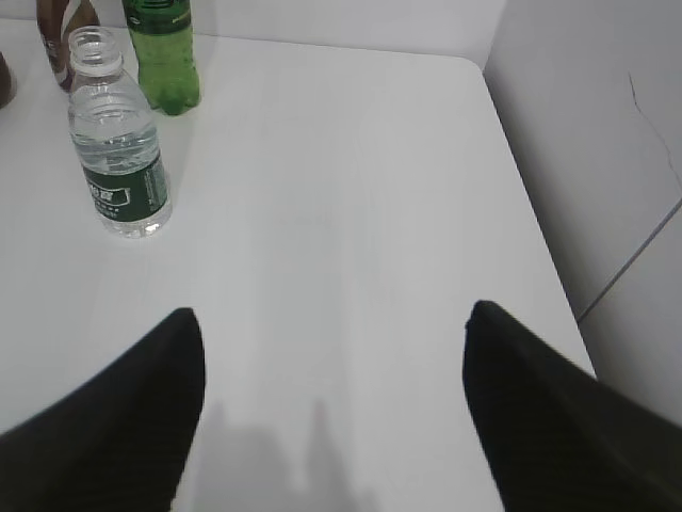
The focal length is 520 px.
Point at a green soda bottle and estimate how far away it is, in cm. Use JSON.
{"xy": [160, 24], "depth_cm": 46.2}
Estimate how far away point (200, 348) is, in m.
0.117
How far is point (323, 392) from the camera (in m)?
0.366
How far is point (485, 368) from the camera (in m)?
0.108
